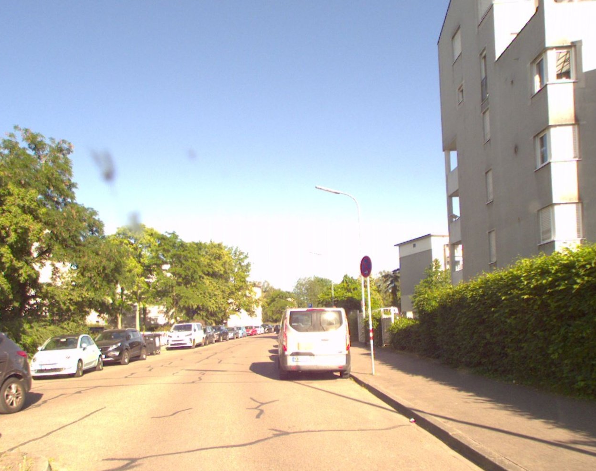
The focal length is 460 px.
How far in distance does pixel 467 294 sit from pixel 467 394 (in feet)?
14.5

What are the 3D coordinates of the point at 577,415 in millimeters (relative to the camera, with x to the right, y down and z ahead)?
(3760, 2427, 6251)

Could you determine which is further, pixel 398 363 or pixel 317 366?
pixel 398 363

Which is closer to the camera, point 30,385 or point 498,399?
point 498,399

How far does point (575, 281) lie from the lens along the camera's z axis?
769 centimetres

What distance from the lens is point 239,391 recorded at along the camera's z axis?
10.0m

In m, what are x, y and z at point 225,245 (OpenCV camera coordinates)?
(-12.64, 1.97, 77.14)

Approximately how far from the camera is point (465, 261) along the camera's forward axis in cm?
2464

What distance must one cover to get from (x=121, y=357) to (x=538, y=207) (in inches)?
693

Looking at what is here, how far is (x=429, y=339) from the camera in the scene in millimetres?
15164

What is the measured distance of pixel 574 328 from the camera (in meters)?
7.80

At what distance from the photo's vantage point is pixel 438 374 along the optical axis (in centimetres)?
1130

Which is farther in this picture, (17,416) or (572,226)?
(572,226)

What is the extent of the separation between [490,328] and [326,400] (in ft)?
14.4

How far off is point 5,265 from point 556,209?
2009 centimetres

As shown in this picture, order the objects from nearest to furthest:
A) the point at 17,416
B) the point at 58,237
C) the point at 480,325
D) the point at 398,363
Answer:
the point at 17,416
the point at 480,325
the point at 398,363
the point at 58,237

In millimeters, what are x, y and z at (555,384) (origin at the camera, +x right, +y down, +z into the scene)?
(4472, 2617, 8167)

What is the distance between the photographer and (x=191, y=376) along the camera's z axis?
1313 centimetres

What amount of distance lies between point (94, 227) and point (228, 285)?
48.3 meters

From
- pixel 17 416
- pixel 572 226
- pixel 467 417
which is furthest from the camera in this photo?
pixel 572 226

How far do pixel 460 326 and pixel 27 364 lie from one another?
10.1 meters

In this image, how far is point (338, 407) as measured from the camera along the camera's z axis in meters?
8.03

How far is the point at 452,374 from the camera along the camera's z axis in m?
11.1
